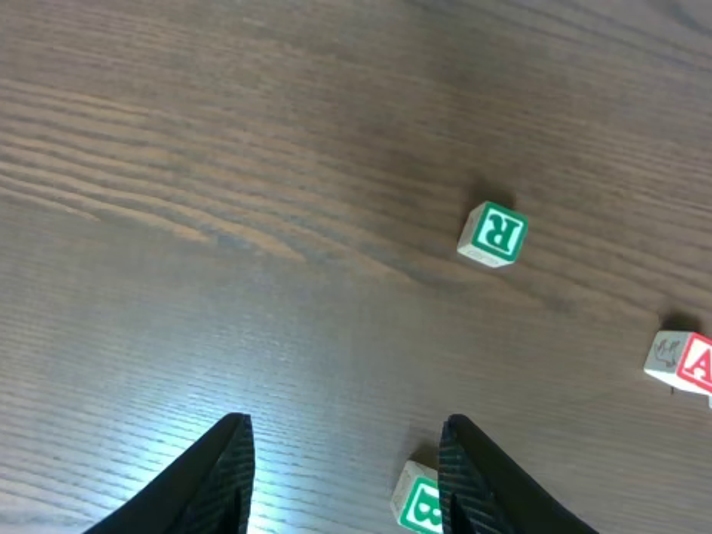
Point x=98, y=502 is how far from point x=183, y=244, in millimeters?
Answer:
166 millimeters
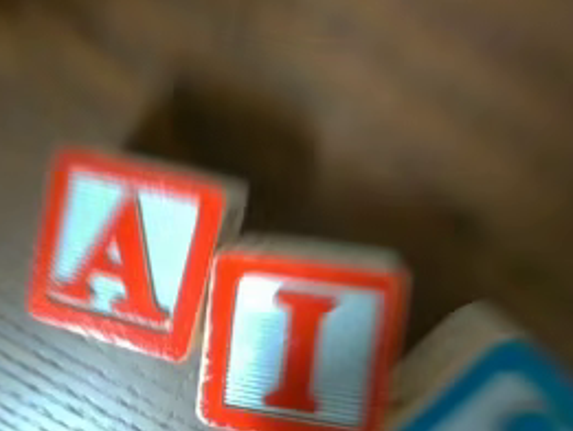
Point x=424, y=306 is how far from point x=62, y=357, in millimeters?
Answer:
76 millimeters
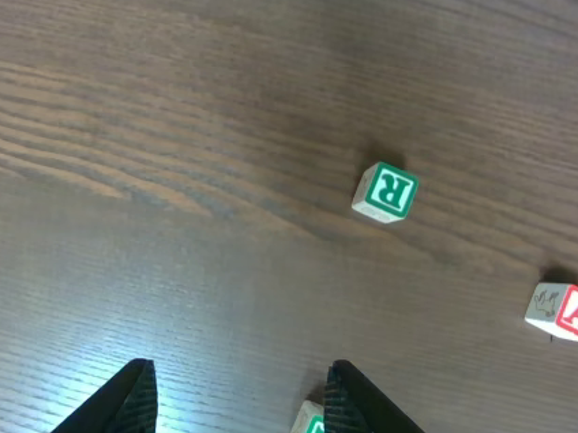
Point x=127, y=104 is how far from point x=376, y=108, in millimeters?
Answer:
182 millimeters
